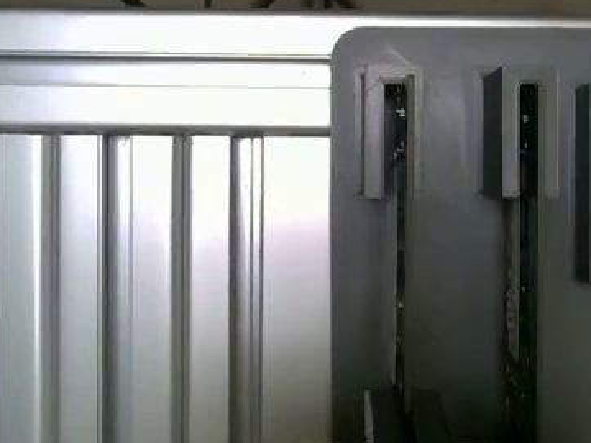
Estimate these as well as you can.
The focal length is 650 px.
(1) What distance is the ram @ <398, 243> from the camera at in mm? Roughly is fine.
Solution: 186
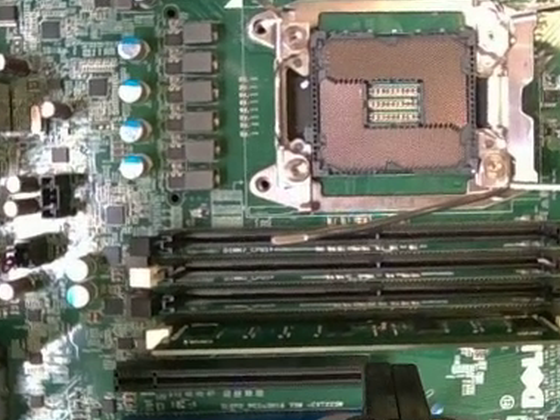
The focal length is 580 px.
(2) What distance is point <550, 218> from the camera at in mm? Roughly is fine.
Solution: 203
